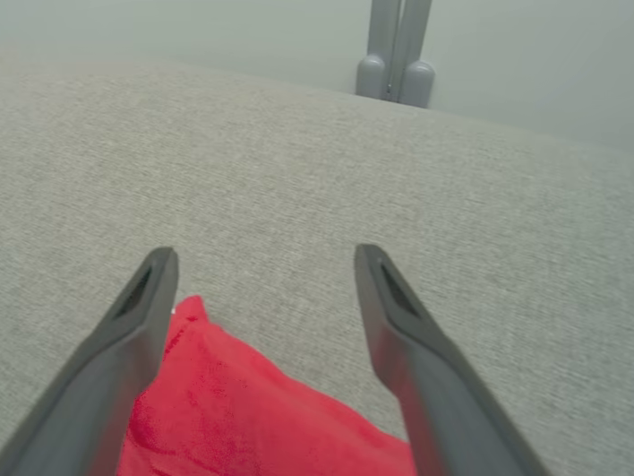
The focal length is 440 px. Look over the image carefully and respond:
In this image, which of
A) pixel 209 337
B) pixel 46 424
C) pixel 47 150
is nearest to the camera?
pixel 46 424

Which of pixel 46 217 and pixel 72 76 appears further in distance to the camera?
pixel 72 76

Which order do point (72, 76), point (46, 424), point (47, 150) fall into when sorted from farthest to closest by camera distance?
point (72, 76) → point (47, 150) → point (46, 424)

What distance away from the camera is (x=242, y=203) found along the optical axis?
0.856ft

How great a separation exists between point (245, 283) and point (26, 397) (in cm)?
11.5

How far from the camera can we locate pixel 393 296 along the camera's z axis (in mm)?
96

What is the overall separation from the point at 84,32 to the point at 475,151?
0.763 m

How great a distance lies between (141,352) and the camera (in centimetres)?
8.0

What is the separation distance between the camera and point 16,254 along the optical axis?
23.2cm

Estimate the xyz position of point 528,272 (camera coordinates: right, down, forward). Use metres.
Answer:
(0.104, 0.017, 0.240)

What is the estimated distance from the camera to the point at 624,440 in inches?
7.51

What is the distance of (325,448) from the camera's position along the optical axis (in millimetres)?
148

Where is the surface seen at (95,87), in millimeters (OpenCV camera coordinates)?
(-188, -129, 348)

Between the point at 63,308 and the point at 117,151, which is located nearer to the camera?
the point at 63,308

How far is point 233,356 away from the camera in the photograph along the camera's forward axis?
16.8 centimetres

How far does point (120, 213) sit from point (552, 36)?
539 mm

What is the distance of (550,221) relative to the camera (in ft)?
0.871

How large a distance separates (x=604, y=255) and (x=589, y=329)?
0.051 meters

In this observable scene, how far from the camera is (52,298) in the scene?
21.5cm

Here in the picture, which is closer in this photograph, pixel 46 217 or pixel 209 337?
pixel 209 337

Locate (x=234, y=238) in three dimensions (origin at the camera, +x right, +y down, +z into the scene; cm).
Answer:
(-4.7, 0.0, 24.4)

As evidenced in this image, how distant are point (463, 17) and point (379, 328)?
0.579 metres

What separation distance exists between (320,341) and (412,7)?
0.513 m
